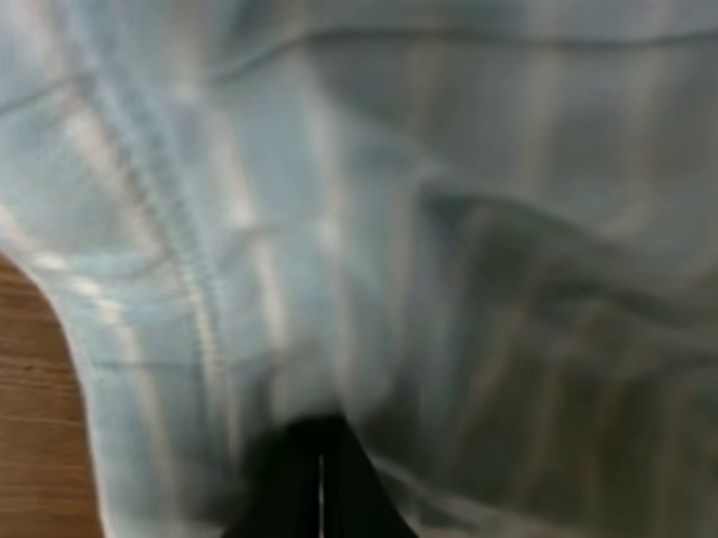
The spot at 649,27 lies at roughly 6.2 centimetres from the camera.
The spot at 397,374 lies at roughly 8.8 centimetres from the camera.
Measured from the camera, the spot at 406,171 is 6.7 centimetres away.
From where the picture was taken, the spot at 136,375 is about 8.0 centimetres away.
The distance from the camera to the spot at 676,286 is 8.5 centimetres.
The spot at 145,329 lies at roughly 7.5 centimetres from the camera.
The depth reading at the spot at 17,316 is 7.1 centimetres.
